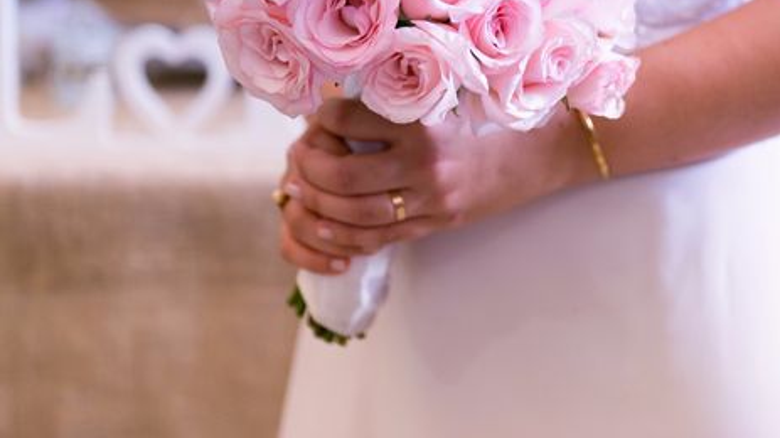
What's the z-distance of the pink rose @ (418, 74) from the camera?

38.6 inches.

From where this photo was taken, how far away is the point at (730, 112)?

44.3 inches.

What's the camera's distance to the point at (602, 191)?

47.0 inches.

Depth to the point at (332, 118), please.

42.6 inches.

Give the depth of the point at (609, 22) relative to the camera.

39.8 inches.

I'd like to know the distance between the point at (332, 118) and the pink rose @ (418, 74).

4.5 inches.

